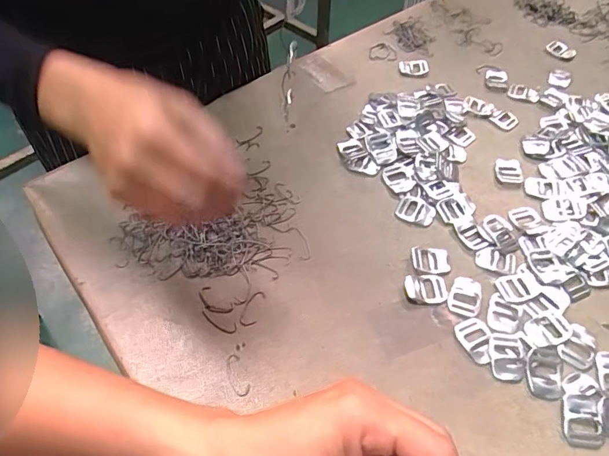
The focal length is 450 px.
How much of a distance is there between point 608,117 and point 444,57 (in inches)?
9.19

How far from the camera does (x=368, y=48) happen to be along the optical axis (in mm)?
666

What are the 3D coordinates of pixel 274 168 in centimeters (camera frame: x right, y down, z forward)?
(-3.4, -6.8, 51.9)

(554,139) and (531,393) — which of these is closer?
(531,393)

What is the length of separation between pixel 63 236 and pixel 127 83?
0.819 ft

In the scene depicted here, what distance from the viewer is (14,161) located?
3.853 feet

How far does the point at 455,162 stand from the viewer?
1.732ft

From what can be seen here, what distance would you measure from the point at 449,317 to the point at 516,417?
0.304 ft

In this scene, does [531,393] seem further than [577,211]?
No

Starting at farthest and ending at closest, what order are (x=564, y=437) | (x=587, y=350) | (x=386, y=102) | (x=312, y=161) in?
(x=386, y=102)
(x=312, y=161)
(x=587, y=350)
(x=564, y=437)

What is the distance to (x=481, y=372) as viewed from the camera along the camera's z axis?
376 mm

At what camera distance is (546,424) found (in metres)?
0.352

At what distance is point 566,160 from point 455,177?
139mm

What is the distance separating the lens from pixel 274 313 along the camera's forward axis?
40.9cm

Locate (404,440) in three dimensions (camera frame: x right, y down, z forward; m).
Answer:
(0.043, 0.091, 0.194)

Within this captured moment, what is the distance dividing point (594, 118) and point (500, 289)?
29.6cm

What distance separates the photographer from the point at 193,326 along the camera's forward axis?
0.400m

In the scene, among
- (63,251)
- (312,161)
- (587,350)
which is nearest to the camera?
(587,350)

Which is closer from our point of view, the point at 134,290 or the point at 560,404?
the point at 560,404

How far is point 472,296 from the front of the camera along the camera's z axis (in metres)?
0.418

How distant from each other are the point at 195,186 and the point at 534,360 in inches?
12.30

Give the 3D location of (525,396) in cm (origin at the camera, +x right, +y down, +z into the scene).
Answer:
(17.9, 13.7, 36.5)

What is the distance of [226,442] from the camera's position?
0.209m
